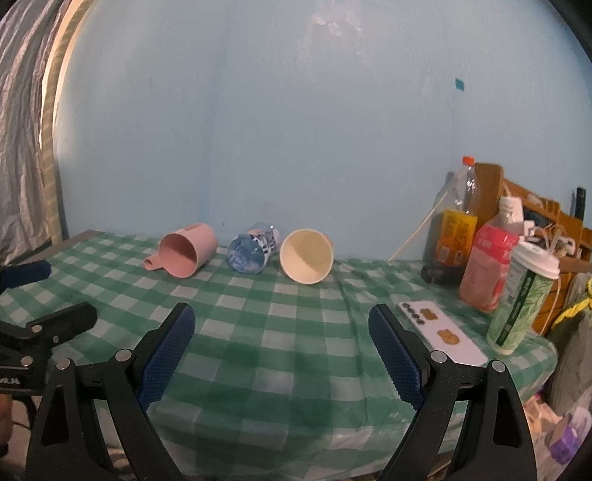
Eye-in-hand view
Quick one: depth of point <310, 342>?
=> 0.24m
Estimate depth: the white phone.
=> 0.26m
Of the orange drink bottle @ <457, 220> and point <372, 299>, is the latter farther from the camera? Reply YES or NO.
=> NO
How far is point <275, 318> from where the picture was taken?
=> 0.28m
